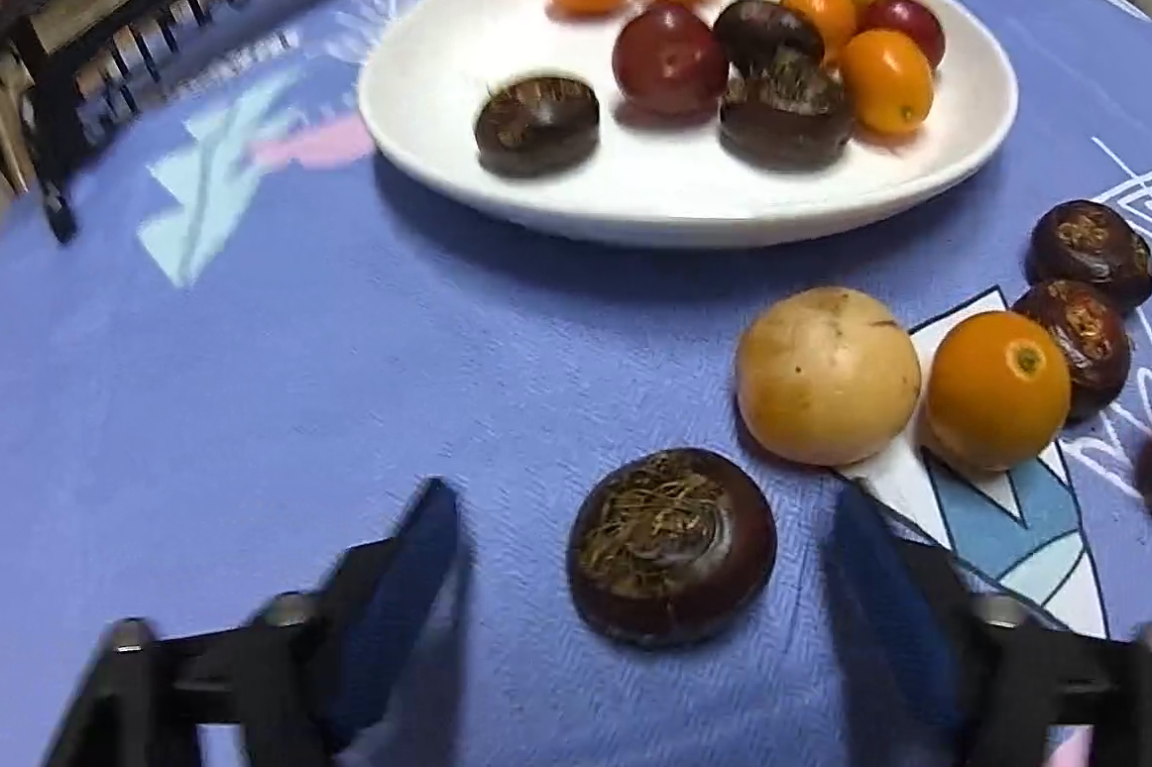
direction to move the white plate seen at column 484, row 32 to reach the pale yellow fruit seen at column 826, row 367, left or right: right
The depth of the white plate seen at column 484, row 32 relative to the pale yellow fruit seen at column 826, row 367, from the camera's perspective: farther.
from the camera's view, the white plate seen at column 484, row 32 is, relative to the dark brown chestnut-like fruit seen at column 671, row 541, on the left.
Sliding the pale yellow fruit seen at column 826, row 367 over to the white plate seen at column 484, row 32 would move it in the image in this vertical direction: up.
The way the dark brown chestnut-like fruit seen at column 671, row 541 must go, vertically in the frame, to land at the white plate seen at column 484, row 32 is up.
